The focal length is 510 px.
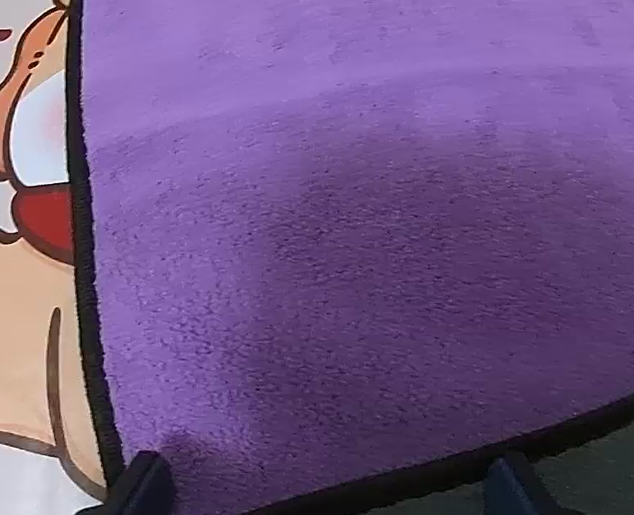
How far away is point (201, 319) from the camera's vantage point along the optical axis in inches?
5.09

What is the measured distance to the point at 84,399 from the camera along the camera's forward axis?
12.8cm

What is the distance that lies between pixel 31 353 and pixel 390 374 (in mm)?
104

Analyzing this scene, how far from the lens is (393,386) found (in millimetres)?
125

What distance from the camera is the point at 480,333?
5.12 inches

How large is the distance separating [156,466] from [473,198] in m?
0.111

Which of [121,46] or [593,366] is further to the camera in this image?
[121,46]

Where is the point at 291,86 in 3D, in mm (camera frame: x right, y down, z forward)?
(-8, -54, 152)

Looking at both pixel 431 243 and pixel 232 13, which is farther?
pixel 232 13

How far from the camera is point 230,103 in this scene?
150 millimetres

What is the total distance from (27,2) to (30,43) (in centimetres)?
3.0

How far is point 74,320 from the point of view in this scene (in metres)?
0.134

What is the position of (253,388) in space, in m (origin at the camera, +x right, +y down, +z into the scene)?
(-0.016, 0.033, 0.124)

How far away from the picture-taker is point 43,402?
12.7cm

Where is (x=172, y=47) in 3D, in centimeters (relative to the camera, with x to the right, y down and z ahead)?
(-4.8, -7.3, 15.7)

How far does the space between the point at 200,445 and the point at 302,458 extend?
0.087 ft

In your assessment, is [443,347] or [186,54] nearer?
[443,347]

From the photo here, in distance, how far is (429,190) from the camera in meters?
0.142

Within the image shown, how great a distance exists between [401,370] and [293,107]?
0.273ft

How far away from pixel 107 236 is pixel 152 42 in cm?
7.2

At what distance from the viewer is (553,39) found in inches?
6.46
